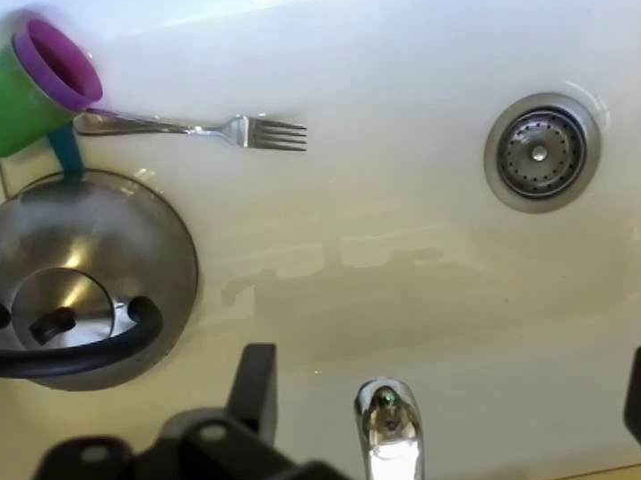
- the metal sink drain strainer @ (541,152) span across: 0.109 metres
